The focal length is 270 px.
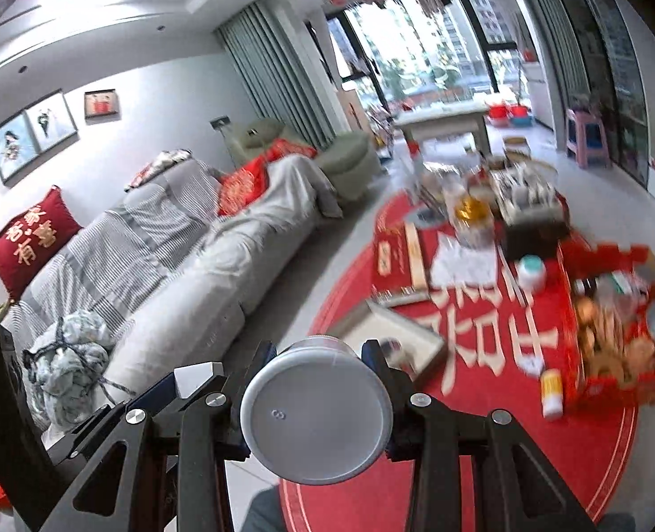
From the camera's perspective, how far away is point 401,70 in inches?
119.28

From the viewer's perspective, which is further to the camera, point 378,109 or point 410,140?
point 378,109

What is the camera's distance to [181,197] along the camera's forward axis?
1.530 m

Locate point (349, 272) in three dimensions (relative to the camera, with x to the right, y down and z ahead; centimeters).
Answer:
(5.7, 1.7, 71.3)

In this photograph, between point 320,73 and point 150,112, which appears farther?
point 320,73

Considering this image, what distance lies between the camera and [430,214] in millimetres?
769

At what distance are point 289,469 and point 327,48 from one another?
13.858 ft

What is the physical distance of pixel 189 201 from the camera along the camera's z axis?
5.110ft

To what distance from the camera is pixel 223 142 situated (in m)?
2.175

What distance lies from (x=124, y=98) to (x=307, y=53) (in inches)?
68.02

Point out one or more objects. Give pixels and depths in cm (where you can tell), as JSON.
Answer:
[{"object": "white lidded jar", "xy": [316, 418], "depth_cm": 6.9}, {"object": "red gift box", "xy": [605, 329]}, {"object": "yellow bottle", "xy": [551, 394]}, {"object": "teal-lidded jar", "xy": [532, 272], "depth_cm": 40.1}]

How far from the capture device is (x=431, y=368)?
39.5 centimetres

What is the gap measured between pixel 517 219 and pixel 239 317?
3.588 ft

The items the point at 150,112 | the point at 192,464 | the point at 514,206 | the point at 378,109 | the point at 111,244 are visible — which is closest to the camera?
the point at 192,464

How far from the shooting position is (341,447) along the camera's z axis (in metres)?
0.067

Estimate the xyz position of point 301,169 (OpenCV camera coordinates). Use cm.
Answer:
(-15.4, -58.0, 158.5)

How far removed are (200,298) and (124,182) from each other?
117.6 cm

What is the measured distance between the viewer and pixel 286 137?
7.717 ft
